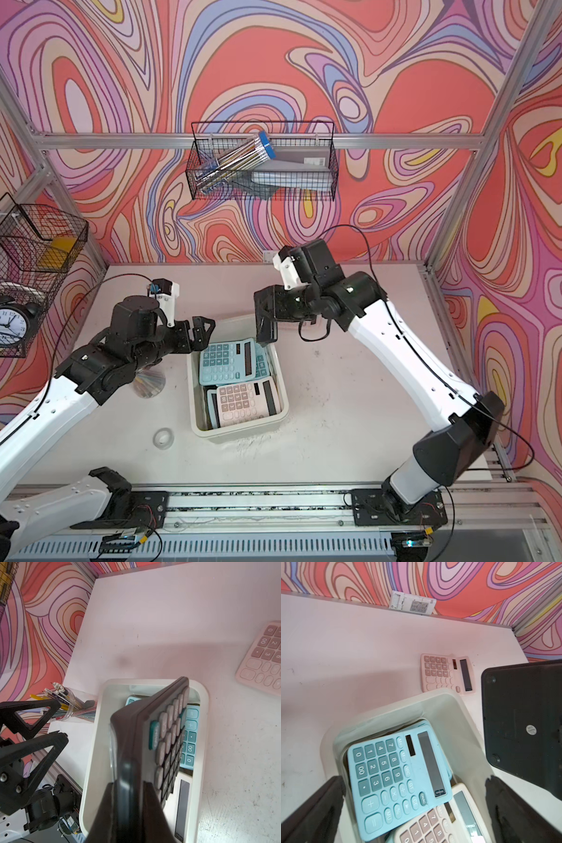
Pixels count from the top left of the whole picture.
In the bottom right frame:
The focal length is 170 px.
Prompt: Along the approach vector, what's the offset from the TCP to the pink calculator seen at x=447, y=673? Round it. Use a full sentence.
Response: Depth-wise, along the approach, the pink calculator seen at x=447, y=673 lies in front of the fingers by 0.37 meters.

Prompt: Distance the end effector must still advance to draw even with the blue calculator seen at x=394, y=777? Round it. Use a full sentence.
Response: The blue calculator seen at x=394, y=777 lies ahead of the gripper tips, along the gripper axis, by 0.10 meters.

Prompt: Tell me if the tool tip is pointed at the black calculator seen at x=534, y=726 with no more than 0.05 meters of miss. Reply YES or NO.
Response: NO

Prompt: Does the blue calculator seen at x=394, y=777 lie on the left-hand or right-hand side of the gripper? Use a full sentence.
Response: The lateral correction needed for the blue calculator seen at x=394, y=777 is to the left.

